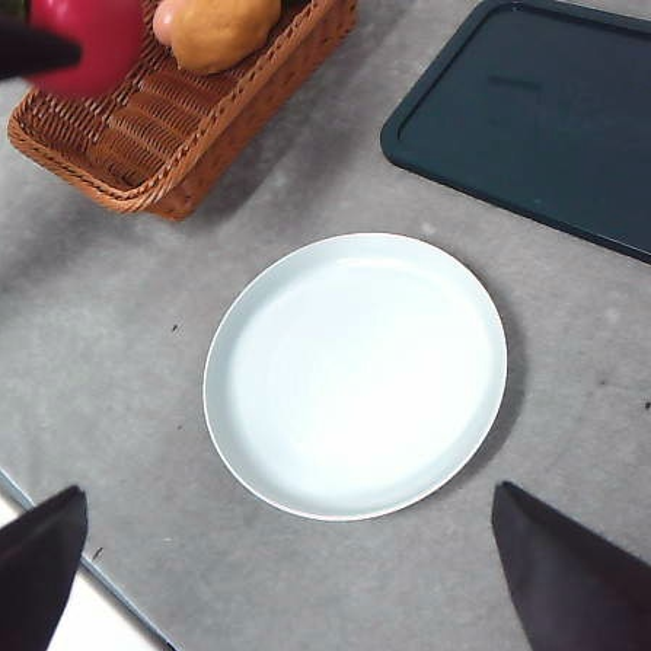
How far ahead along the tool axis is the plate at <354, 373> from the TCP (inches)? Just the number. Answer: 10.4
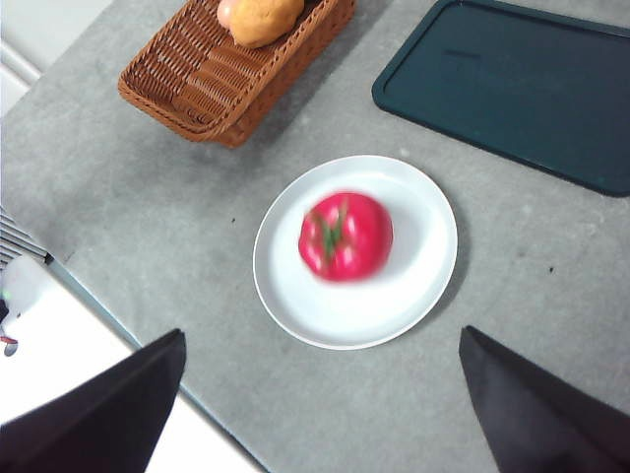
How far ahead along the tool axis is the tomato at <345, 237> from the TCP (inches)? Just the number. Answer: 8.6
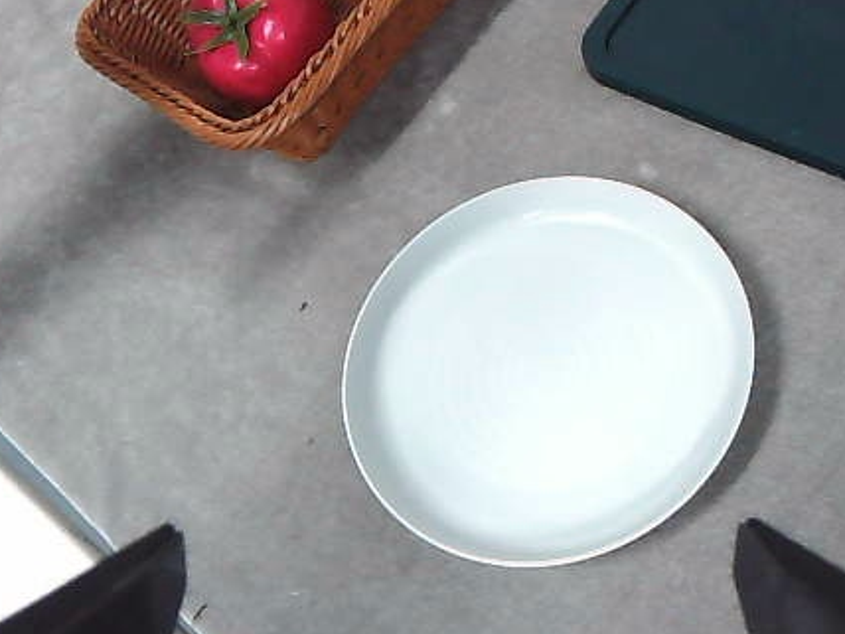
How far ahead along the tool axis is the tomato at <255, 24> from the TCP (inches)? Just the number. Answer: 16.3
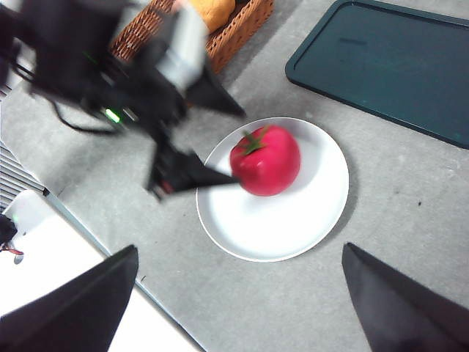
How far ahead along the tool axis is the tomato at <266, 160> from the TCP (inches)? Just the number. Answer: 8.5
